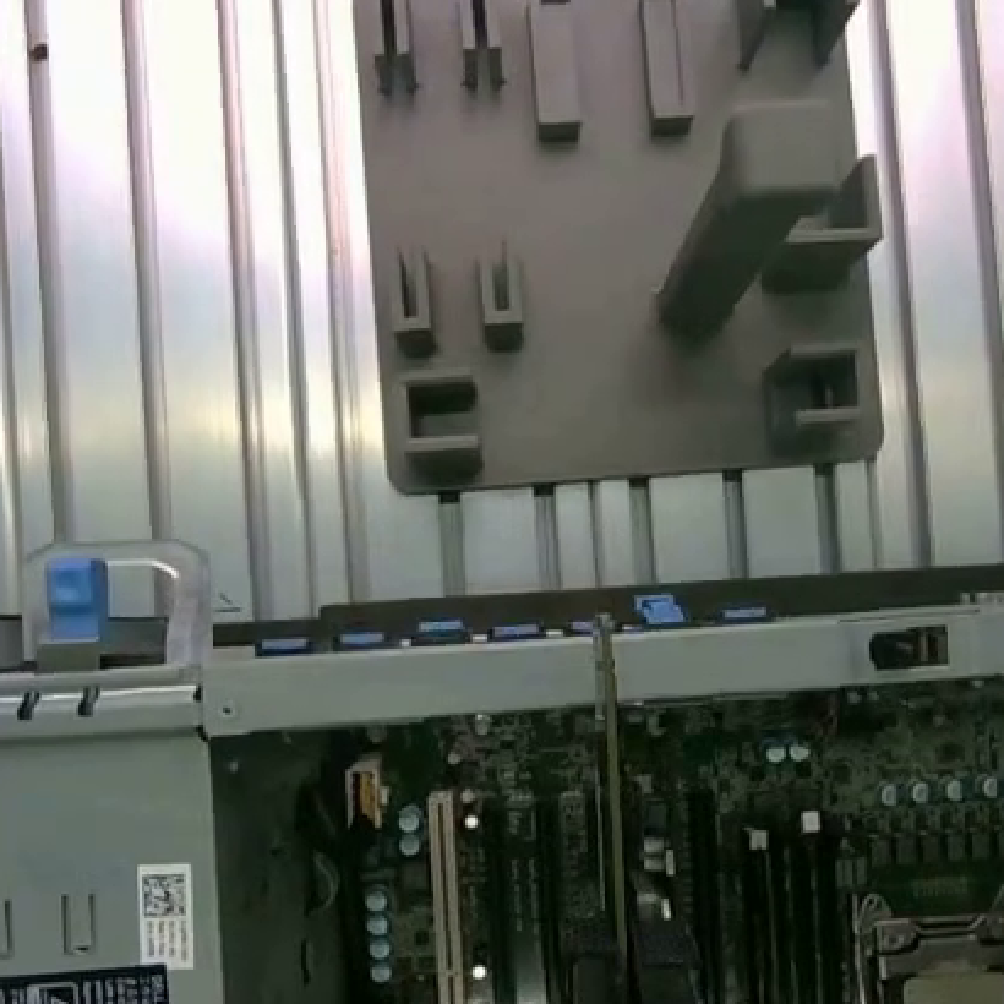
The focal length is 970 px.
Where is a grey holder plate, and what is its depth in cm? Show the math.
Location: (547, 126)
Endpoints: (374, 243), (875, 207)
Apparent size = √((875 - 374)² + (243 - 207)²) = 502 px
Real size ≈ 20.0 cm
Distance from the camera = focal length × real size / apparent size = 970 × 20.0 / 502 = 38.6 cm
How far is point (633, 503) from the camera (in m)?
0.409
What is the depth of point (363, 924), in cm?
37.4
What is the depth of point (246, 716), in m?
0.231
